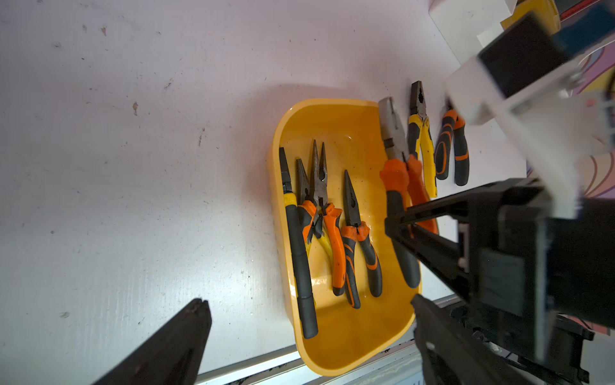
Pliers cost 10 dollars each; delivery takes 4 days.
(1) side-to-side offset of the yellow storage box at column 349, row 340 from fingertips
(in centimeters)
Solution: 4.6 to the right
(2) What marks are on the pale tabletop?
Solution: Small brown specks
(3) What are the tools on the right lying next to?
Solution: The tools on the right are lying next to the yellow tray.
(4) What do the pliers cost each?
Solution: 10 dollars
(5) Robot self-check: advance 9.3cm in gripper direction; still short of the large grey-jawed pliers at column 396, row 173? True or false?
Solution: True
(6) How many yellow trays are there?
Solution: There is one yellow tray.
